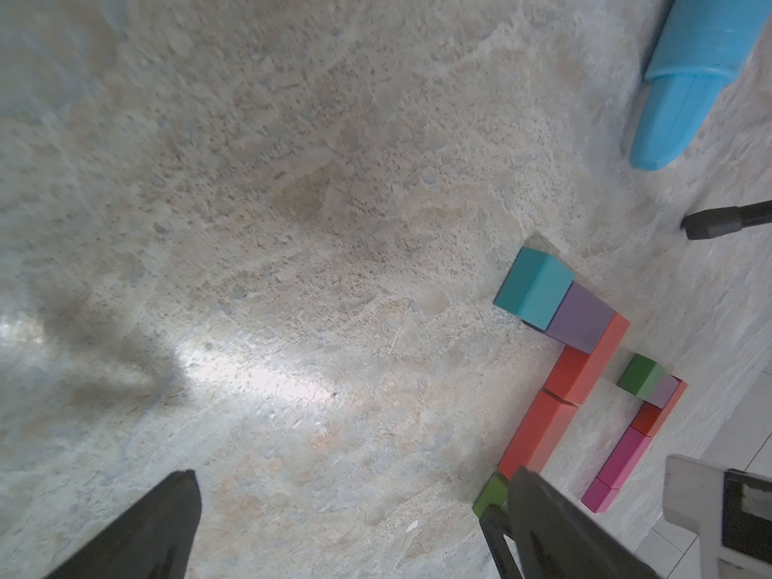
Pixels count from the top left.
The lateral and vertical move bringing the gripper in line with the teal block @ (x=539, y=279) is 3.3 inches right and 0.9 inches up.
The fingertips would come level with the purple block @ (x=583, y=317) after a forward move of 3.7 inches.
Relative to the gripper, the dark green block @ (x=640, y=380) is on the right.
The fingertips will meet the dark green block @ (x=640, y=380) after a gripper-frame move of 9.0 inches right, 3.6 inches down and 5.8 inches forward.
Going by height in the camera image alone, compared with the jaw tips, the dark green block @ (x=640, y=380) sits higher.
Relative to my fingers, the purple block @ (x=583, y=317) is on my right.
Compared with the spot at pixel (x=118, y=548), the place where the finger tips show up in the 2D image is higher.
